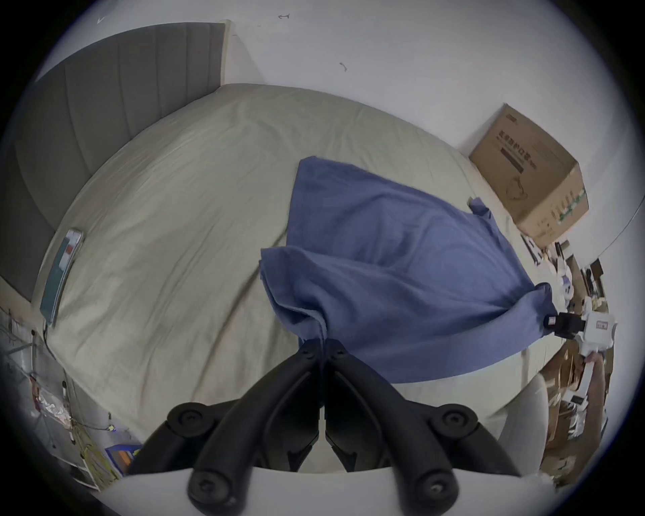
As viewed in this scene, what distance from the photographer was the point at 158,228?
183mm

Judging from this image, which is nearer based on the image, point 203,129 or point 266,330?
point 266,330

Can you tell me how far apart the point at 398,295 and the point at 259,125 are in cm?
45.4

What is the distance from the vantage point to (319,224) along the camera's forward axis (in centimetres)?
24.7

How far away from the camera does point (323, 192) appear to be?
0.926 ft

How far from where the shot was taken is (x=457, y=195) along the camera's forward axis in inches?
16.95

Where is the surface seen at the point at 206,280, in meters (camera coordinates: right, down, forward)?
(-0.119, 0.022, 0.172)

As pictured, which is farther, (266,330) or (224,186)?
(224,186)

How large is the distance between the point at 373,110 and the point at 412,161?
47.3 cm

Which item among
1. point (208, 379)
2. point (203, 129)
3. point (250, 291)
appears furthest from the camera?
point (203, 129)

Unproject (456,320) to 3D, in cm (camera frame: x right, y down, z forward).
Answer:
(18.5, 8.6, 21.5)

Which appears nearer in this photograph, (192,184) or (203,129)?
(192,184)

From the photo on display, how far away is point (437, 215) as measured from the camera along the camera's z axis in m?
0.325

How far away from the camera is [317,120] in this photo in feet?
1.454

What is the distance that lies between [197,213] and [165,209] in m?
0.056

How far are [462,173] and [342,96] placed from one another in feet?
2.186

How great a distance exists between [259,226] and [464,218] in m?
0.426

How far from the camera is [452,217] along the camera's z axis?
341mm

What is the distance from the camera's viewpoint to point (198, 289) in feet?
0.542

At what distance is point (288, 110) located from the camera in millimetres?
451

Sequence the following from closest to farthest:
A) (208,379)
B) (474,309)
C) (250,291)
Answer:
(208,379)
(250,291)
(474,309)

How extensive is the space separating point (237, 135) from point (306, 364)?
0.428 meters

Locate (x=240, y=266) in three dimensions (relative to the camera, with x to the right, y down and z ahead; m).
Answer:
(-0.088, 0.008, 0.190)
